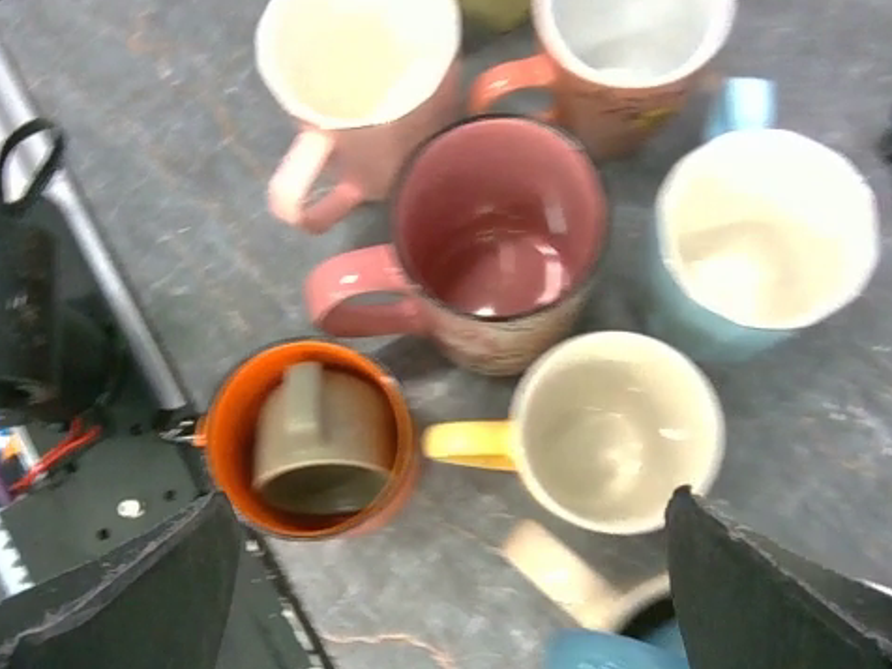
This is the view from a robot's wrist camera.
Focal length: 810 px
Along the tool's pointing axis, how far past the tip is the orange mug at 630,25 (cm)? 27.1 cm.
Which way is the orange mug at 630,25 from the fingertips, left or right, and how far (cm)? Right by 7.6 cm.
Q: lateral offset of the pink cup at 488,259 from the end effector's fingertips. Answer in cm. Right by 1.7 cm.
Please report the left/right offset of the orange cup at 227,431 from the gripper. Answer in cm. Left by 10.0 cm.
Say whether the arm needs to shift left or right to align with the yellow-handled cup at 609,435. Right.
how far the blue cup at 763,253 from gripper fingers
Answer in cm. 26.6 cm.
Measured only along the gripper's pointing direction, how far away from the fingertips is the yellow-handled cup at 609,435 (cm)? 17.2 cm.
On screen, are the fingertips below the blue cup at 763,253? Yes.
